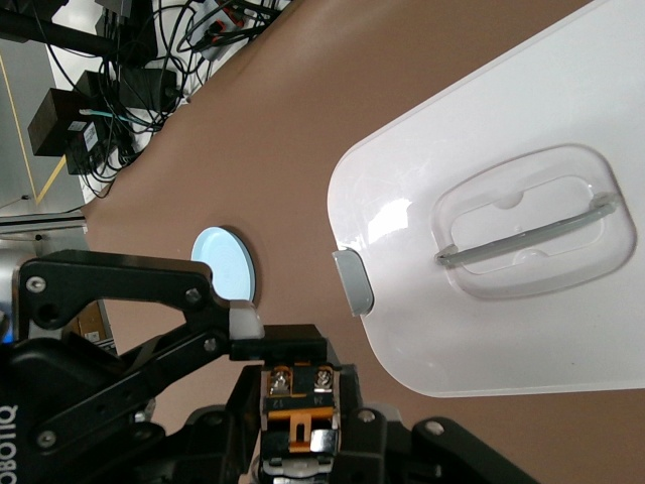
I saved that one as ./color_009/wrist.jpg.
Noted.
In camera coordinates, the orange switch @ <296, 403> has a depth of 132 millimeters.
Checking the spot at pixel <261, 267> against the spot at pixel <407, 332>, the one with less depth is the spot at pixel <407, 332>.
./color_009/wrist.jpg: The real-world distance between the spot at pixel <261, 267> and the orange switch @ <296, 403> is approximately 554 millimeters.
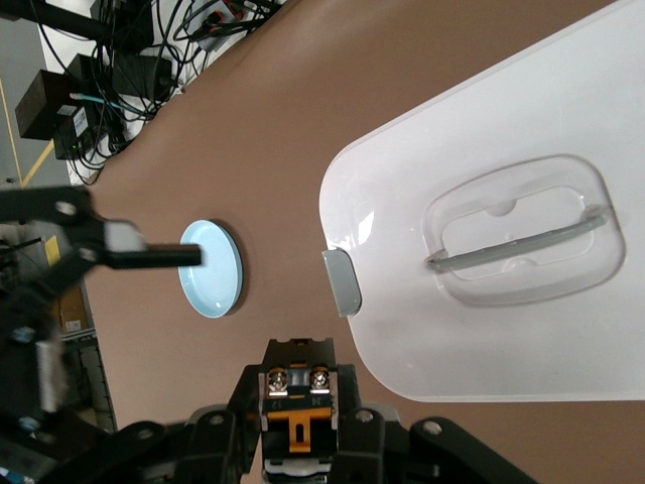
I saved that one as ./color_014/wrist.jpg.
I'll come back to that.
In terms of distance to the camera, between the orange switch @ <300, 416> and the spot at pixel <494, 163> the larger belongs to the spot at pixel <494, 163>.
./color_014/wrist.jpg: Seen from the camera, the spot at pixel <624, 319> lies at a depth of 242 millimeters.
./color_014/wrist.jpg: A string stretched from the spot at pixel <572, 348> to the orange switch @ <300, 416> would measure 219 millimeters.
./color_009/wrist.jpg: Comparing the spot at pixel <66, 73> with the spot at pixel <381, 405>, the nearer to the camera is the spot at pixel <381, 405>.
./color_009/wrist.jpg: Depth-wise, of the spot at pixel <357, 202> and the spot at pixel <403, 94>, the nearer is the spot at pixel <357, 202>.
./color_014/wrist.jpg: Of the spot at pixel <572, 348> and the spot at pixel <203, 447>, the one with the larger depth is the spot at pixel <572, 348>.
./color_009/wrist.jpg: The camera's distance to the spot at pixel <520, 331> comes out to 287 millimeters.
